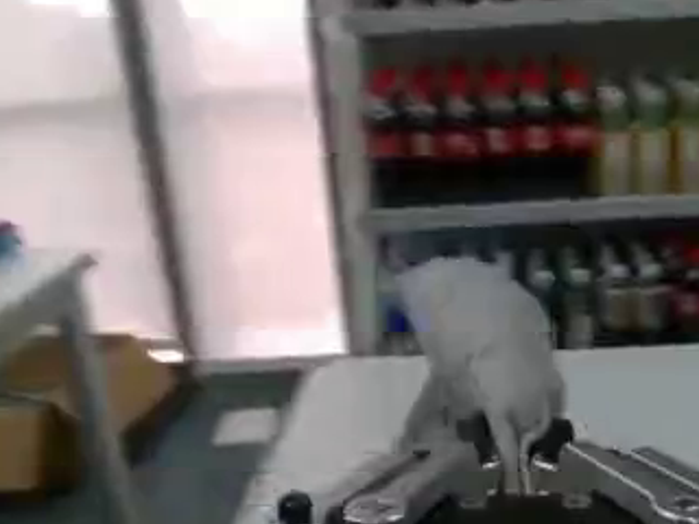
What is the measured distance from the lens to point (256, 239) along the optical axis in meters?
2.196

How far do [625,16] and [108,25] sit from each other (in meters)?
1.447

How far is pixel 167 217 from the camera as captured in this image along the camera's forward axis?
7.266 feet

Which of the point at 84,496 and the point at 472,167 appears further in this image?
the point at 84,496

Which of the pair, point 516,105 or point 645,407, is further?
point 516,105

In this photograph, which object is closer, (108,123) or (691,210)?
(691,210)

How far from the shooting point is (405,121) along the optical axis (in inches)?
53.59

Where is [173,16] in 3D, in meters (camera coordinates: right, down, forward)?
(-0.460, -0.662, 2.028)

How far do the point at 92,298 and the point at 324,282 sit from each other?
0.734 meters

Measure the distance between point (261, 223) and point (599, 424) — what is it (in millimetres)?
1741

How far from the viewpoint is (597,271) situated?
4.577ft

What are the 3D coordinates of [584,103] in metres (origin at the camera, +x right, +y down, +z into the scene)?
(0.431, -0.290, 1.268)

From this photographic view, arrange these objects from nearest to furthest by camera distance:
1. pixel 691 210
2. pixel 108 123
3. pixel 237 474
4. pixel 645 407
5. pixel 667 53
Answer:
pixel 645 407
pixel 691 210
pixel 667 53
pixel 237 474
pixel 108 123

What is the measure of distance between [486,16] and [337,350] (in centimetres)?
126.7

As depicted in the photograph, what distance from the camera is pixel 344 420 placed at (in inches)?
23.06

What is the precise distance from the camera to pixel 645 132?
4.120 ft

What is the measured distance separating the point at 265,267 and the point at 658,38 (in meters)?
1.277

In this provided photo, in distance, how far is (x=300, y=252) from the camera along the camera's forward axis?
218.1cm

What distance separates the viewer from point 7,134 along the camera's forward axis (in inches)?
88.70

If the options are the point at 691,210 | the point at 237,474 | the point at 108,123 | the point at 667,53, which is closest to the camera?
the point at 691,210

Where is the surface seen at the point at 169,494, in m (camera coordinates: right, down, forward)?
(-0.424, 0.563, 1.841)

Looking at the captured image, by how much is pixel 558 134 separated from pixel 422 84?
11.49 inches

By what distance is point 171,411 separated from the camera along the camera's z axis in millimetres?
2137
